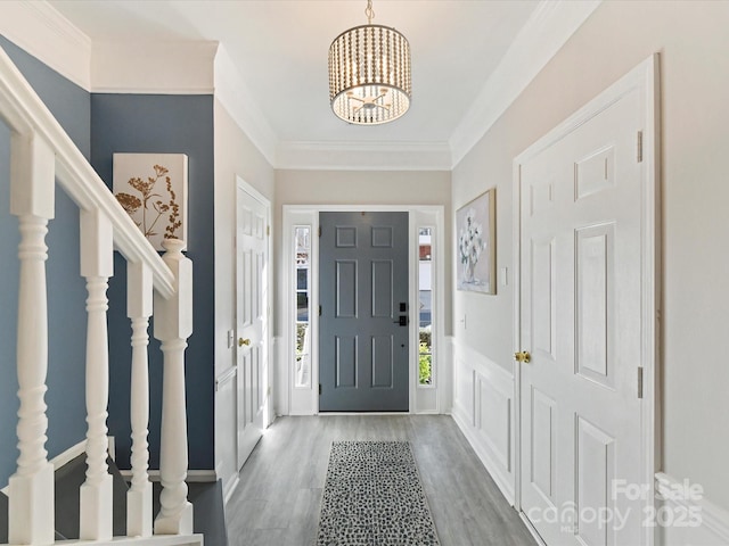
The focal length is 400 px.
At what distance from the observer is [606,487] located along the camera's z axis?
148 cm

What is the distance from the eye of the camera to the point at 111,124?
2193mm

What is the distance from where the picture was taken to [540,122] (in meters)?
1.98

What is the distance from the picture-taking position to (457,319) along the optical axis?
3.62 m

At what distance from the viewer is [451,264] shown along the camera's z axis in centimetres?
373

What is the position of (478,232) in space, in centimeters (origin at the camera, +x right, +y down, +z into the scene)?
(83, -29, 291)

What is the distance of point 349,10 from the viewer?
6.15ft

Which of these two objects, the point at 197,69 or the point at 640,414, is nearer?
the point at 640,414

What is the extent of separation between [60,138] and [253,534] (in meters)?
2.06

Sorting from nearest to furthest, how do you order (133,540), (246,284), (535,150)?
(133,540)
(535,150)
(246,284)

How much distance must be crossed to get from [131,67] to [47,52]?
1.25 ft

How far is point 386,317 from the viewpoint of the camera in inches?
150

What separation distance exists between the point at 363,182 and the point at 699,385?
3.06 metres

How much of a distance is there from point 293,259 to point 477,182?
71.0 inches

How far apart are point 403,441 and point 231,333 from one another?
5.34ft

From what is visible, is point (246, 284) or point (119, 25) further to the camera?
point (246, 284)

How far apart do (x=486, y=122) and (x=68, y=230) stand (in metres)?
2.57

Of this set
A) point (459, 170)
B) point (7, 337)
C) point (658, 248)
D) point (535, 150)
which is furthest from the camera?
point (459, 170)

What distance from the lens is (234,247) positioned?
2.54m

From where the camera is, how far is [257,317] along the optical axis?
3.18m

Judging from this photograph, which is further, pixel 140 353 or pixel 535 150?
pixel 535 150

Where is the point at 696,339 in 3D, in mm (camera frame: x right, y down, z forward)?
(902, 181, 1089)

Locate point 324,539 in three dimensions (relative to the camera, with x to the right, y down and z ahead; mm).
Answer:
(-203, 1339, 2008)
